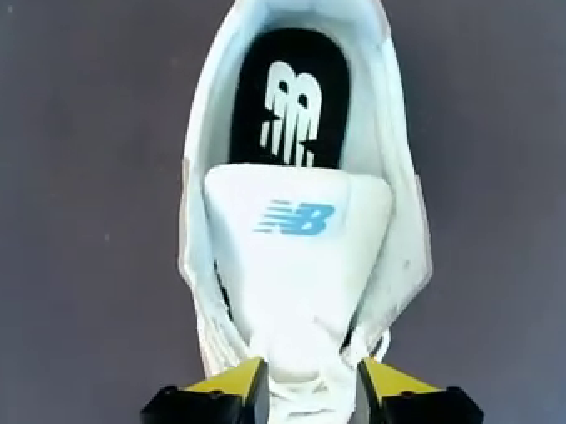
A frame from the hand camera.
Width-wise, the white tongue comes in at 5.9 centimetres.
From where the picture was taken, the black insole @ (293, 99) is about 16.9 centimetres away.
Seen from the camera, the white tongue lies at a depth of 12.7 centimetres.
